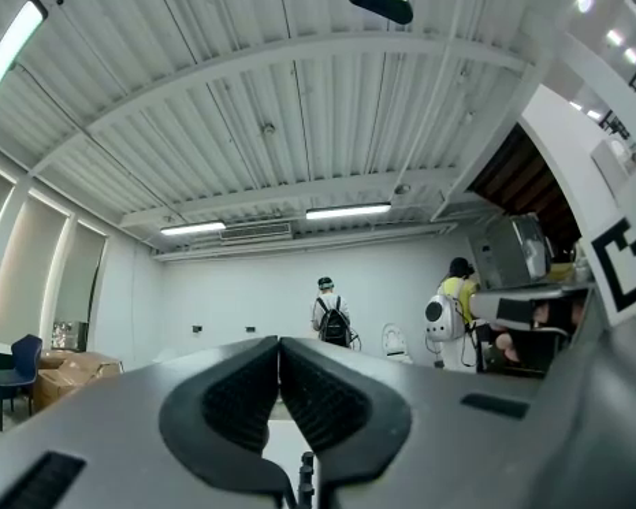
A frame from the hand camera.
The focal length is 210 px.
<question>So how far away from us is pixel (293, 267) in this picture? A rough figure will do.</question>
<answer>405 cm</answer>
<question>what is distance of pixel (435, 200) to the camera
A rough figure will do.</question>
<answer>339 cm</answer>
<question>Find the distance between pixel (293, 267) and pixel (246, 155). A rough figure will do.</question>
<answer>244 cm</answer>
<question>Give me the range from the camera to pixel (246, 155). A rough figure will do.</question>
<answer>207 cm</answer>
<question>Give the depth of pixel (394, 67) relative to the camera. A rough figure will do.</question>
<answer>134 cm</answer>
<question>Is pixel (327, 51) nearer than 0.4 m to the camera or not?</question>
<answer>nope</answer>
